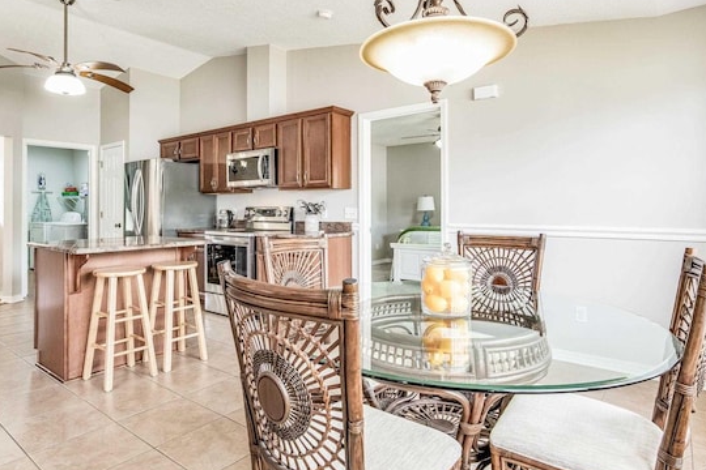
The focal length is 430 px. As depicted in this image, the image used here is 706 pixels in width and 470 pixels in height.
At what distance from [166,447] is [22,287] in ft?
15.2

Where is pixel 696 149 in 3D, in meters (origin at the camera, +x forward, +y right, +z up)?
(2.93, 2.22, 0.56)

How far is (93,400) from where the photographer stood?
2.58 m

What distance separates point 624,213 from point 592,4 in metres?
1.45

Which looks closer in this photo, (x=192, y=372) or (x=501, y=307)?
(x=501, y=307)

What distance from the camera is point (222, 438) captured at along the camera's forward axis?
2206 millimetres

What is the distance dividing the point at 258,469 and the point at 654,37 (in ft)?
11.7

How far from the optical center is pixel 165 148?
593 centimetres

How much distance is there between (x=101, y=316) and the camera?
9.33 ft

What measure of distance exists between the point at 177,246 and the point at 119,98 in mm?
3778

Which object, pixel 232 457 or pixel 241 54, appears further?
pixel 241 54

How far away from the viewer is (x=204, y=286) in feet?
16.1

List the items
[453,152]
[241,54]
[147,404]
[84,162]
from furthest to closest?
[84,162]
[241,54]
[453,152]
[147,404]

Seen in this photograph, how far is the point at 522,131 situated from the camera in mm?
3501

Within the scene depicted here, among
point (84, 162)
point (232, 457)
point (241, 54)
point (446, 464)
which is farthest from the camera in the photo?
point (84, 162)

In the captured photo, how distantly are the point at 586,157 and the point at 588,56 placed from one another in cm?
74

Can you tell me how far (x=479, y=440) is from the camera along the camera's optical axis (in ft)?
5.95

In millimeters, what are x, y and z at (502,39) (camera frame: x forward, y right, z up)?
(1581, 540, 710)

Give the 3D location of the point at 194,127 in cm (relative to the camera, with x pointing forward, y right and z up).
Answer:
(595, -225, 153)

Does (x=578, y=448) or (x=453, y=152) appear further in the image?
(x=453, y=152)

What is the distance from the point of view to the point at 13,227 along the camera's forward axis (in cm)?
526

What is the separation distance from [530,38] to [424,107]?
3.25 feet

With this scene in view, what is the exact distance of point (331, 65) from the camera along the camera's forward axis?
455 centimetres
